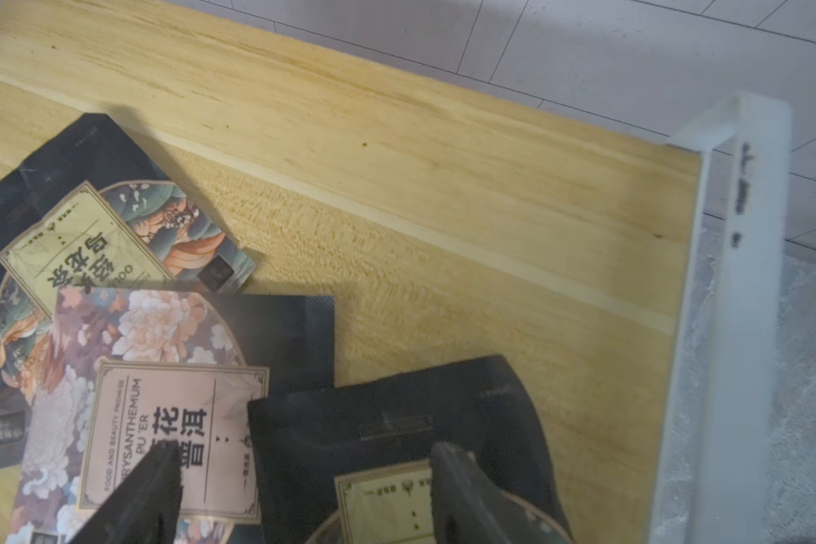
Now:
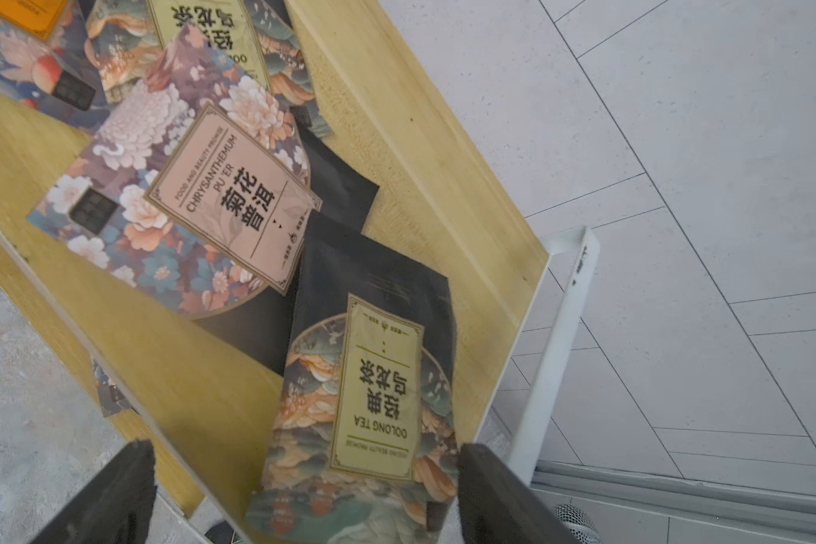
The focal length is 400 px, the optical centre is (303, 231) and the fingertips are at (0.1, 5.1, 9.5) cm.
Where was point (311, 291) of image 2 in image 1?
[282, 503]
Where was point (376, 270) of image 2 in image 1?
[368, 416]
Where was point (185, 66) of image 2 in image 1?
[72, 336]
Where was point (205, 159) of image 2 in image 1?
[117, 428]
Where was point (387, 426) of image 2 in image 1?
out of view
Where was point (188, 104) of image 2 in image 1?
[85, 378]
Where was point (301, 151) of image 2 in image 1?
[220, 329]
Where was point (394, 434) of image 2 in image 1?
out of view
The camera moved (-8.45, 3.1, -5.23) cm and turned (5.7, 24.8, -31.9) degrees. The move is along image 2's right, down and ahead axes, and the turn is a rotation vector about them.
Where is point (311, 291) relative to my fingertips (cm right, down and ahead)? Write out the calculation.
In image 1: (282, 503)
Lens distortion: small
With the camera's turn undone = (282, 503) rotated by (-5.7, -24.8, 31.9) degrees = (-125, 512)
Shift in x = -125 - 311 = -436 px
Pixels from centre = -125 - 303 = -428 px
Depth = (focal length * move right - pixels from centre * move ahead) / shift = (400 * (-8.45) - (-428) * (-5.23)) / (-436) = (-3380 - 2238.44) / (-436) = -5618.44 / (-436) = 12.9 cm
Right of the camera = (x - centre x) * depth / focal length = (311 - 303) * 12.9 / 400 = 0.3 cm
Down from the camera = (y - centre y) * depth / focal length = (291 - 231) * 12.9 / 400 = 1.9 cm
Offset = (right, down, depth) - fingertips = (0.3, 1.9, 12.9) - (0.1, 5.1, 9.5) = (0.2, -3.2, 3.4) cm
Would closing now pinch that exact spot? no
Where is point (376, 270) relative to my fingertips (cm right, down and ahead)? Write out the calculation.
In image 1: (368, 416)
Lens distortion: small
With the camera's turn undone = (368, 416) rotated by (-5.7, -24.8, 31.9) degrees = (61, 440)
Shift in x = 61 - 376 = -315 px
Pixels from centre = 61 - 303 = -242 px
Depth = (focal length * move right - pixels from centre * move ahead) / shift = (400 * (-8.45) - (-242) * (-5.23)) / (-315) = (-3380 - 1265.66) / (-315) = -4645.66 / (-315) = 14.7 cm
Right of the camera = (x - centre x) * depth / focal length = (376 - 303) * 14.7 / 400 = 2.7 cm
Down from the camera = (y - centre y) * depth / focal length = (270 - 231) * 14.7 / 400 = 1.4 cm
Offset = (right, down, depth) - fingertips = (2.7, 1.4, 14.7) - (0.1, 5.1, 9.5) = (2.6, -3.7, 5.2) cm
Would closing now pinch that exact spot? no
